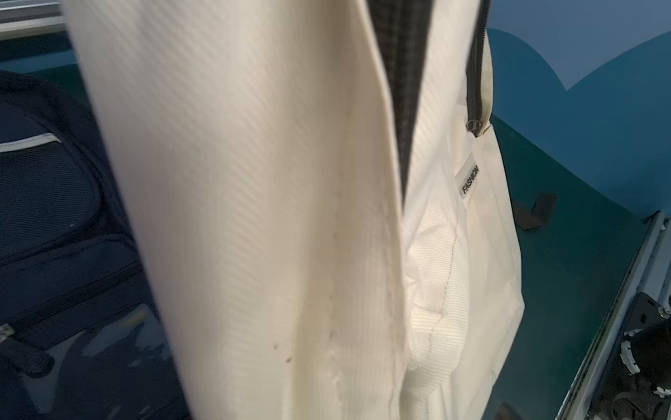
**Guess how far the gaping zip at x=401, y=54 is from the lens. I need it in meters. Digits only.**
0.049

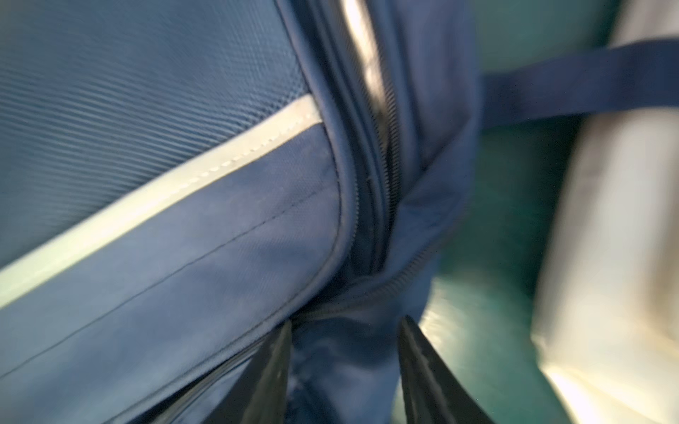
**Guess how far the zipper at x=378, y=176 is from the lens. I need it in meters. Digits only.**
0.104

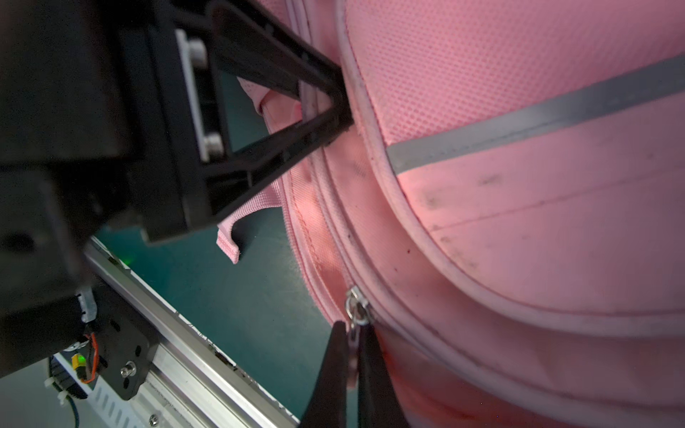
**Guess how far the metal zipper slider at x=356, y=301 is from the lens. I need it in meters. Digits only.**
0.100

